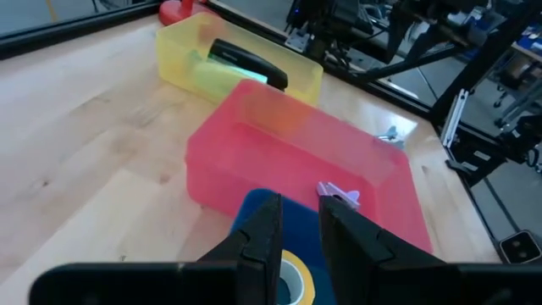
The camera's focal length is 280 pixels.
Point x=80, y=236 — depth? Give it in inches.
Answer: 8.6
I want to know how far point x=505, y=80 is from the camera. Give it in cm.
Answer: 440.7
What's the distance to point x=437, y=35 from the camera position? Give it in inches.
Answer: 16.3
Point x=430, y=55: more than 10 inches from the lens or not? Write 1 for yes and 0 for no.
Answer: 1
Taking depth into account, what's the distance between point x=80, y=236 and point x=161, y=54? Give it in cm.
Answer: 27.7
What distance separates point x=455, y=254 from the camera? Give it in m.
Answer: 0.371
